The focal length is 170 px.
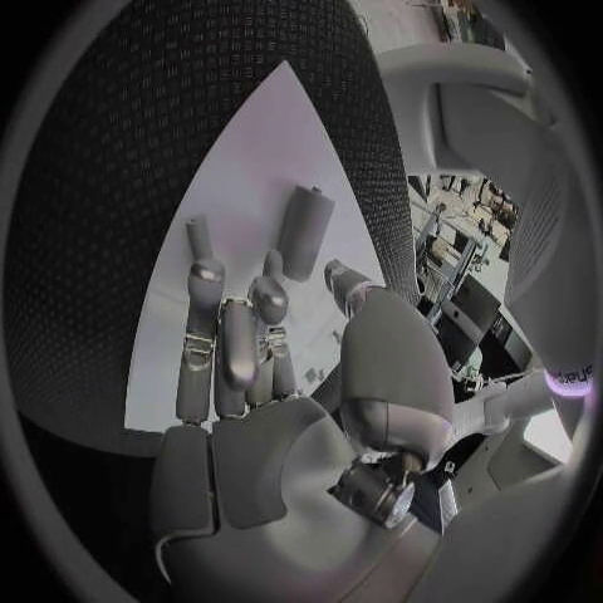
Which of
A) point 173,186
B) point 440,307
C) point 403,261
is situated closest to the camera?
point 173,186

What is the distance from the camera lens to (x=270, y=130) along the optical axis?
0.096m

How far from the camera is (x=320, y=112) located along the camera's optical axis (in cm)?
10.5

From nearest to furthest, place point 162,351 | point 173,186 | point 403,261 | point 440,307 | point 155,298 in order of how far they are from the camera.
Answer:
point 173,186, point 155,298, point 162,351, point 403,261, point 440,307

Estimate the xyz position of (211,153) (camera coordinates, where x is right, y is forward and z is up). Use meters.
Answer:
(-0.056, 0.087, 0.077)

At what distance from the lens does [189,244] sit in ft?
0.354

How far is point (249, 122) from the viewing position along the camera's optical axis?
87mm

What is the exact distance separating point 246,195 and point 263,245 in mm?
37

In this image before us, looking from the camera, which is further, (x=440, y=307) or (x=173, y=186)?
(x=440, y=307)

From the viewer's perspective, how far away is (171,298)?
0.118 m

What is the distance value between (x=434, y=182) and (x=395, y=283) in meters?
2.249

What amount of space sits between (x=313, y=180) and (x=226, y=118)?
0.080 m

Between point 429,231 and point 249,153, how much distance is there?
4.524 ft

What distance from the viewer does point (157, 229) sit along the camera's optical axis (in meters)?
0.094

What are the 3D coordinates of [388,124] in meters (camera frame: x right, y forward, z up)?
(0.106, 0.137, 0.162)

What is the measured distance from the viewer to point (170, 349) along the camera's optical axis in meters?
0.136

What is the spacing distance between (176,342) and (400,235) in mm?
345

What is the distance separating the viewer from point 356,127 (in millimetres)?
124

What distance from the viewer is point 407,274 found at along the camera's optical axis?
36.5 centimetres

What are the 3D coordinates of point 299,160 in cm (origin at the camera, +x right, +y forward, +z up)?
(0.2, 11.8, 9.0)

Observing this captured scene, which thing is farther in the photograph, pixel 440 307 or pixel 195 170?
pixel 440 307

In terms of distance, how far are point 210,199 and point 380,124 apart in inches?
7.16

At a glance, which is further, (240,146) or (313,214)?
(313,214)
